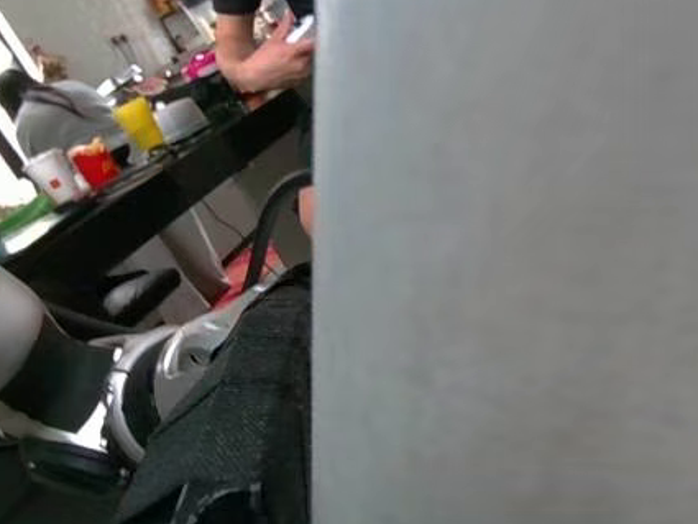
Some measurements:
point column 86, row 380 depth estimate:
31 centimeters.
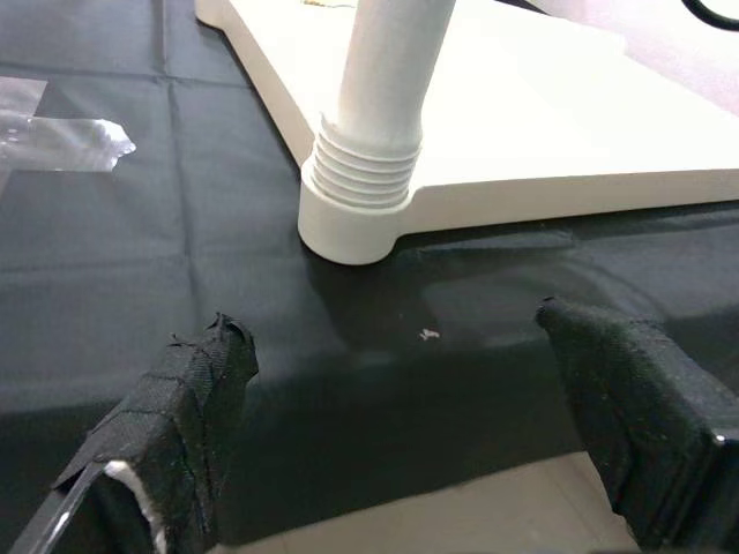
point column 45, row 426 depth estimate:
15 centimeters.
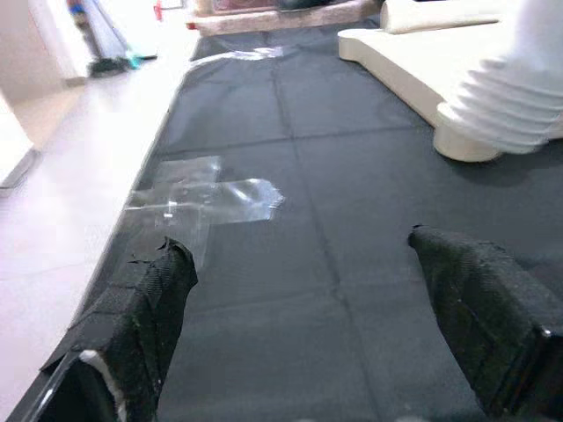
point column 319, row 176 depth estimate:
31 centimeters.
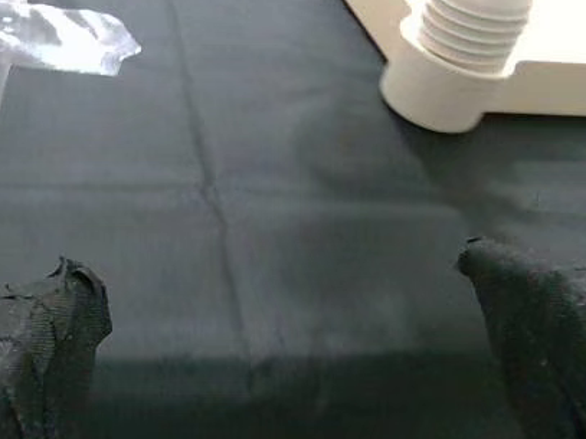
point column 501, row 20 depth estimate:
26 centimeters.
